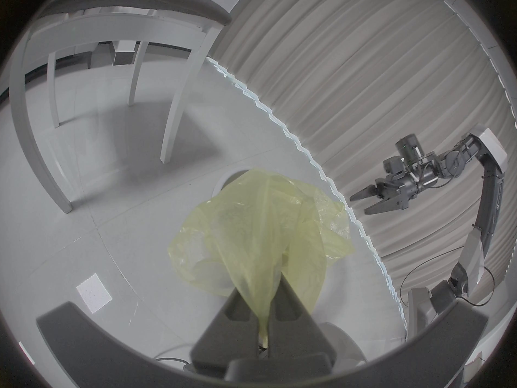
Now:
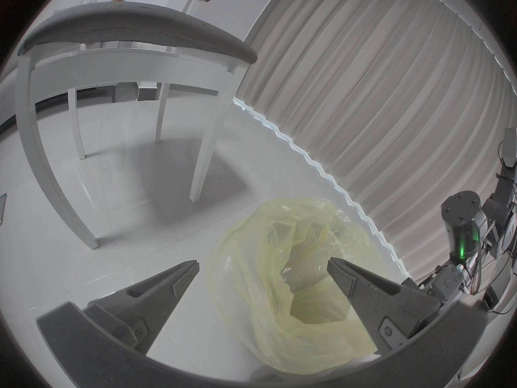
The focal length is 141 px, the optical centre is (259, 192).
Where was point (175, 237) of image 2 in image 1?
[145, 197]
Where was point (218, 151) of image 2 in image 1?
[190, 113]
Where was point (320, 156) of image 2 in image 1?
[298, 130]
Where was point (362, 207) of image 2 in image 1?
[334, 182]
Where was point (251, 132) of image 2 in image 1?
[229, 99]
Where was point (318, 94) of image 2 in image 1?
[302, 68]
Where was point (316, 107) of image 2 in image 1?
[299, 80]
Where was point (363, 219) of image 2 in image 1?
[334, 194]
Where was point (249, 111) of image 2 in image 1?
[231, 79]
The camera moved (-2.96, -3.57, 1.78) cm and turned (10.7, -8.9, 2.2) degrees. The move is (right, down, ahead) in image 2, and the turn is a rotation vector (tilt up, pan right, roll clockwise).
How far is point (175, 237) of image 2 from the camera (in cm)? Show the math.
Match in image 1: (145, 197)
Lens distortion: too large to triangulate
Depth by eye ~ 34.5 cm
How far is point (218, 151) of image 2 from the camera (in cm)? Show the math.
Match in image 1: (190, 113)
Lens distortion: too large to triangulate
Depth by eye ~ 71.6 cm
